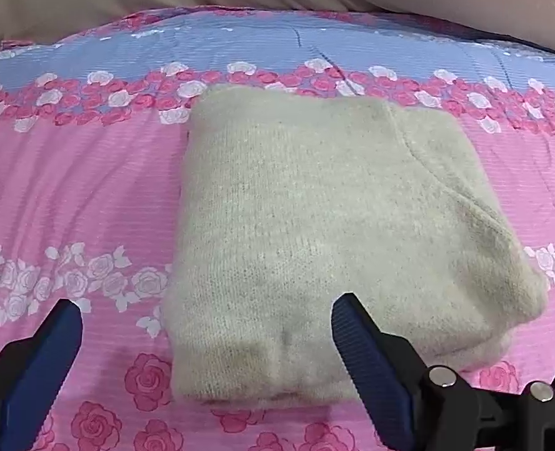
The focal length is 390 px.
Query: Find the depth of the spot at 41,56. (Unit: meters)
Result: 0.496
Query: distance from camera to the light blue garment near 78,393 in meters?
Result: not in this picture
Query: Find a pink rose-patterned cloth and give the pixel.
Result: 19,190
